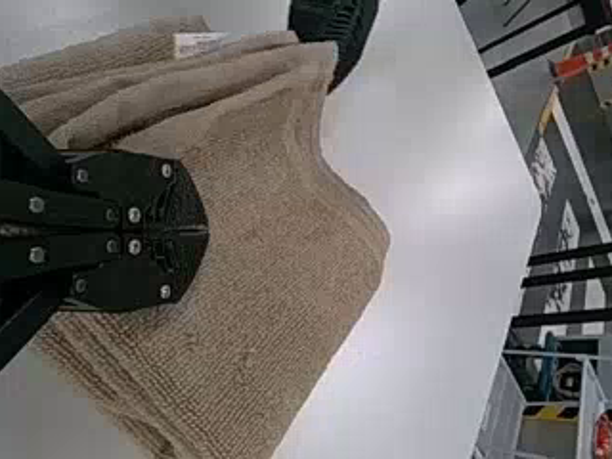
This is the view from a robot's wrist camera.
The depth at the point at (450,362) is 39 cm.
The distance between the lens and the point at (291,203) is 24 cm.
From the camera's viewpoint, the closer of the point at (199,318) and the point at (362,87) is the point at (199,318).
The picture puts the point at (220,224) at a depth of 21 cm.
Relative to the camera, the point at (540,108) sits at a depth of 405 cm.
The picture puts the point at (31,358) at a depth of 19 cm.
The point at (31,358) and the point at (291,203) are 14 cm apart.
